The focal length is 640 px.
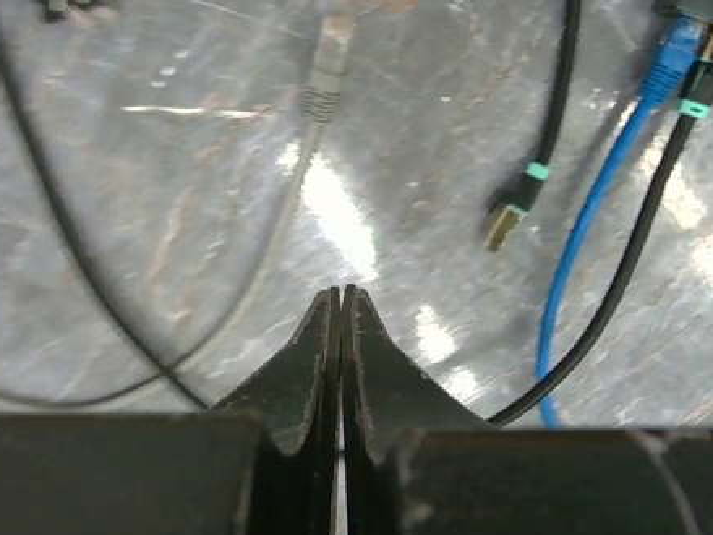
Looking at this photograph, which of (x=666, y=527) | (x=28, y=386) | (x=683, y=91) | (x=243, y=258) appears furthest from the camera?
(x=28, y=386)

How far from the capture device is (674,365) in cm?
30.2

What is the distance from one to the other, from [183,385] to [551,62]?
230mm

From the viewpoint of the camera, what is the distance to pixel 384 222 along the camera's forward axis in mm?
289

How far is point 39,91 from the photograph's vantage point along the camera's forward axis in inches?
10.98

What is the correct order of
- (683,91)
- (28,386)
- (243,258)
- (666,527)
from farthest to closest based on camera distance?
(28,386)
(243,258)
(683,91)
(666,527)

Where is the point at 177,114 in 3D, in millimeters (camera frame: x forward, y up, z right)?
(278, 68, -80)

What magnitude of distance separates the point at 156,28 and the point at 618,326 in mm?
247

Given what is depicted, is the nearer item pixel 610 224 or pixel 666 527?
pixel 666 527

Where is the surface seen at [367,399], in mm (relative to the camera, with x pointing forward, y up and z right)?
(85, -17, 1)

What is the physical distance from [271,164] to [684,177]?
18.1 centimetres

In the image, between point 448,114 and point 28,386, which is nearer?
point 448,114

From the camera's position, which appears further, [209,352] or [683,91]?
[209,352]

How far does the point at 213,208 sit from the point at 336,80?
0.08 metres

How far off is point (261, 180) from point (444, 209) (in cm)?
8.4

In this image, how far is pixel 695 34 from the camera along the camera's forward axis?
237 mm

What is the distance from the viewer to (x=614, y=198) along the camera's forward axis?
0.912ft

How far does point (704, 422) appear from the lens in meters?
0.31

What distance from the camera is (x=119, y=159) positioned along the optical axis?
11.30 inches

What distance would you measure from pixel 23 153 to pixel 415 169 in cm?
18.1

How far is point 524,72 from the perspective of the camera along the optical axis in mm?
263

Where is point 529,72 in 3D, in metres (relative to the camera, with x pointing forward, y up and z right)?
(0.263, 0.082, 0.073)

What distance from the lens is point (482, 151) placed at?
0.902ft
